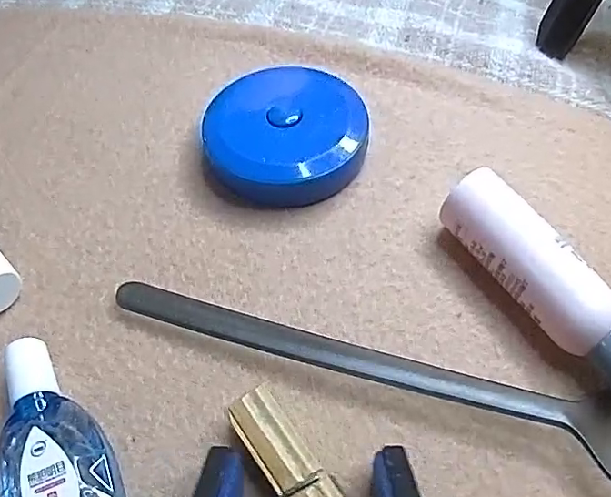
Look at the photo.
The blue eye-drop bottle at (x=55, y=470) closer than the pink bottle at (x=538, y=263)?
Yes

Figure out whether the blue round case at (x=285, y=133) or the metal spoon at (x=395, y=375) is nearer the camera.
The metal spoon

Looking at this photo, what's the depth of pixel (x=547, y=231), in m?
0.133 m

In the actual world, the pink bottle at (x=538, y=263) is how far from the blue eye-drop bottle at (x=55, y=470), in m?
0.123 m

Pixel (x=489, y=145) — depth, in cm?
17.3 cm

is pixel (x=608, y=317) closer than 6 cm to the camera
No

